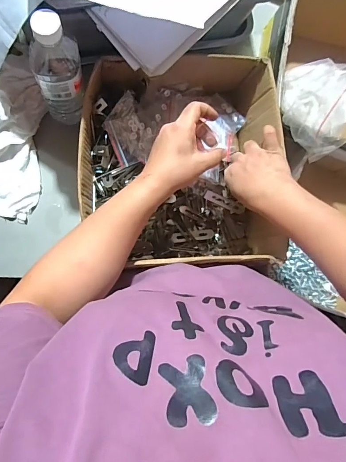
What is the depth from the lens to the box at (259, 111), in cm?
50.7
